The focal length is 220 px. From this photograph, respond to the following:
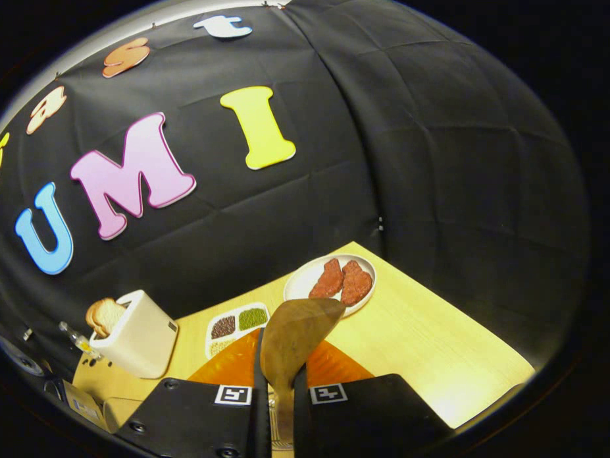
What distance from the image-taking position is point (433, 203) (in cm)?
61.1

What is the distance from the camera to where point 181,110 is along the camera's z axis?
440 millimetres

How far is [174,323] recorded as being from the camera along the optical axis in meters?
0.417

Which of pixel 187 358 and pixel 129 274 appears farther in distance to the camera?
pixel 129 274

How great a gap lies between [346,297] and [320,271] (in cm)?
12.7

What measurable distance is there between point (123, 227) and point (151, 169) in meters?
0.208

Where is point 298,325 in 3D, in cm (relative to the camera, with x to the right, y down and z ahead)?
(-0.2, 5.0, 8.7)

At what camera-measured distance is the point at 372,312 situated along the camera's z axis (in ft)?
1.130

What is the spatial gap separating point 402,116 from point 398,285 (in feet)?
1.884

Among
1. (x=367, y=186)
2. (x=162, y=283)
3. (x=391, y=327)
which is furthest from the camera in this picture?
(x=367, y=186)

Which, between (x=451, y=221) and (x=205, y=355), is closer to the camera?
(x=205, y=355)

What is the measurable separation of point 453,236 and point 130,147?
3.457 ft

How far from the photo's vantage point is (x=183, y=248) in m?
0.528

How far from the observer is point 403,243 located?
0.776m

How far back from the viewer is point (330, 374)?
77mm

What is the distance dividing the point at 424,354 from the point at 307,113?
2.491ft

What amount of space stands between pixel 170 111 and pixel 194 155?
0.629 ft

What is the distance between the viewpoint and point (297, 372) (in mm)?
80

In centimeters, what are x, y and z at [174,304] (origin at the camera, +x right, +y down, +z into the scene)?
(-41.2, 27.5, 53.8)

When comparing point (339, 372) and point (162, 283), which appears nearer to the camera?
point (339, 372)

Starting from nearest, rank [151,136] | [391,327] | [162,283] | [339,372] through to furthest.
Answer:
[339,372] < [391,327] < [151,136] < [162,283]

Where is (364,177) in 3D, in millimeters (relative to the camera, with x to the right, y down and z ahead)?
(228, -217, 750)

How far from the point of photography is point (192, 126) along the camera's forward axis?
468mm
